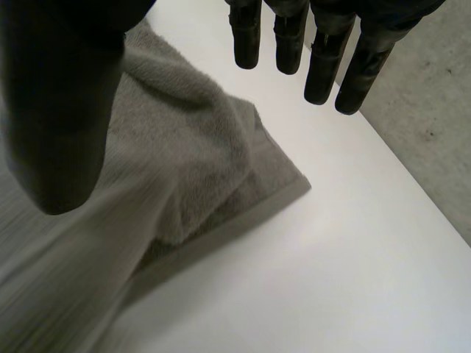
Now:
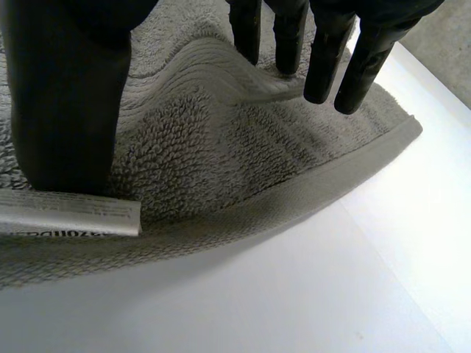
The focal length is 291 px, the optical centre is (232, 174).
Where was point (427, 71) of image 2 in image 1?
[363, 119]
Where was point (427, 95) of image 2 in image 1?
[351, 144]
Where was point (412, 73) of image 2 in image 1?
[345, 123]
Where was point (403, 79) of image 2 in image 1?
[332, 130]
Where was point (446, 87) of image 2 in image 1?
[378, 134]
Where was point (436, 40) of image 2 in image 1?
[371, 93]
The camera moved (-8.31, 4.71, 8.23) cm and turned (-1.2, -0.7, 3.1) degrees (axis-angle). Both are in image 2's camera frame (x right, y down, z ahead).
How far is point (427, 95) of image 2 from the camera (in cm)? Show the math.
Match in image 1: (351, 144)
Lens distortion: small
Corrected for the turn = (351, 144) rotated by (1.2, 0.7, -3.1) degrees = (354, 131)
Disparity in x = 354 - 427 = -73 px
Pixels from centre = 354 - 232 = 122 px
Depth = (focal length · move right - pixels from centre · move ahead) / disparity = (291 · (-8.31) - 122 · 8.23) / (-73) = (-2418.21 - 1004.06) / (-73) = -3422.27 / (-73) = 46.9 cm
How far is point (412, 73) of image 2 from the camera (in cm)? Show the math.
Match in image 1: (345, 123)
Lens distortion: small
Corrected for the turn = (345, 123) rotated by (1.2, 0.7, -3.1) degrees = (346, 110)
Disparity in x = 346 - 412 = -66 px
Pixels from centre = 346 - 232 = 114 px
Depth = (focal length · move right - pixels from centre · move ahead) / disparity = (291 · (-8.31) - 114 · 8.23) / (-66) = (-2418.21 - 938.22) / (-66) = -3356.43 / (-66) = 50.9 cm
